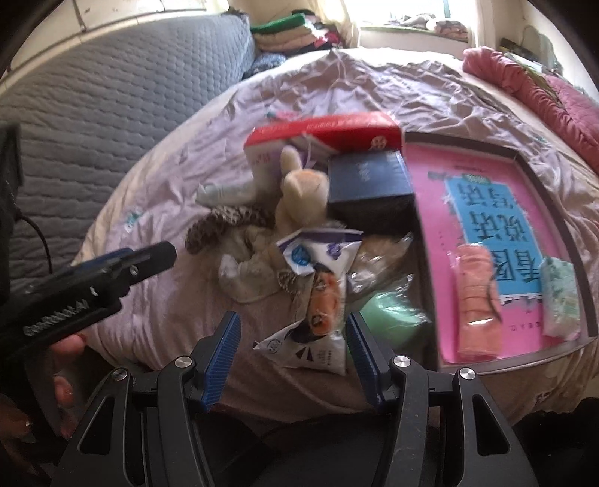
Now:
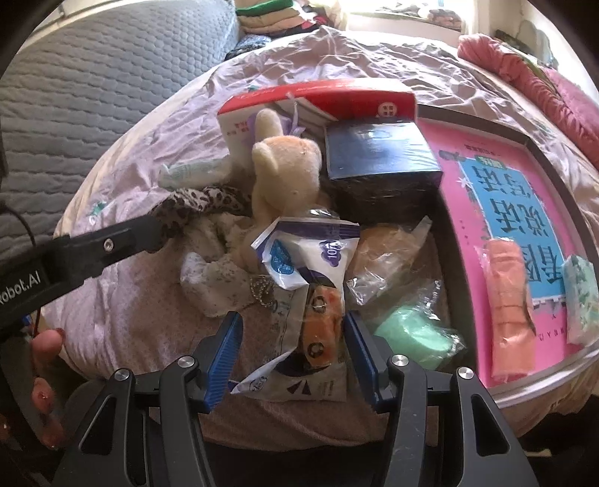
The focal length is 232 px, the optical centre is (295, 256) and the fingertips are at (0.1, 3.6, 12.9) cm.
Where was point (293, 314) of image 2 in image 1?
[304, 294]
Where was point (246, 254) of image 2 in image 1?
[272, 255]
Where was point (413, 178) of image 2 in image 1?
[392, 200]
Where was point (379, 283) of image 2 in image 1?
[371, 278]
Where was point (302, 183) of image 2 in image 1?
[317, 204]
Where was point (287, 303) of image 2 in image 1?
[302, 287]
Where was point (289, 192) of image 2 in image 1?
[308, 211]
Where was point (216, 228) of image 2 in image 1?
[244, 237]
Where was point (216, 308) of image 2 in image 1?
[246, 295]
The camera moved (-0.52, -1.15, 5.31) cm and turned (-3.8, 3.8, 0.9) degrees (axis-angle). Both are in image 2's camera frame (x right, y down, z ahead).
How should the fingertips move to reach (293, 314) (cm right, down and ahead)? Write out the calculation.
Match in image 1: (304, 294)
Lens distortion: small
With the camera's turn undone = (304, 294) rotated by (3.8, -3.8, -0.9) degrees = (289, 278)
Shift in y = 278 - 314 = -36 px
Pixels from centre = 278 - 256 = 22 px
Depth = (focal length * move down - pixels from centre * move ahead) / shift = (232 * (-1.15) - 22 * 5.31) / (-36) = (-266.8 - 116.82) / (-36) = -383.62 / (-36) = 10.7 cm
Right of the camera = (x - centre x) * depth / focal length = (293 - 295) * 10.7 / 232 = -0.1 cm
Down from the camera = (y - centre y) * depth / focal length = (314 - 256) * 10.7 / 232 = 2.7 cm
Offset = (right, down, depth) - fingertips = (-0.1, 2.7, 10.7) - (0.1, 3.6, 12.9) = (-0.2, -0.9, -2.2) cm
If I closed now, would that point be between the fingertips? maybe
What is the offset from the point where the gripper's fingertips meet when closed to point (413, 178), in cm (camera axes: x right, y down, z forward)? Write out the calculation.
Match in image 1: (392, 200)
Lens distortion: too large to triangulate
Depth by eye ≈ 12.2 cm
Right of the camera ≈ 7.2 cm
Down from the camera ≈ -4.8 cm
Offset = (right, down, depth) - fingertips = (7.2, -4.8, 12.2) - (0.1, 3.6, 12.9) = (7.1, -8.4, -0.7) cm
If I closed now, would that point be between the fingertips? no
